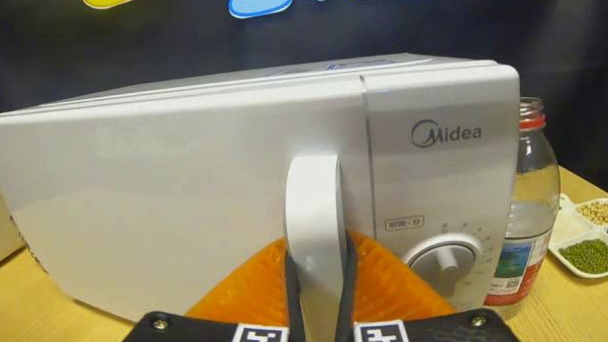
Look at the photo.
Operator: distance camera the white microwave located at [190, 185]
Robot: 155 millimeters.
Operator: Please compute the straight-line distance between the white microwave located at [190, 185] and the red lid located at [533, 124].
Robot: 195 millimeters.
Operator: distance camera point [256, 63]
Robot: 488 millimeters.
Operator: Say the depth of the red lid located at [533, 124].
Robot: 162 millimeters.
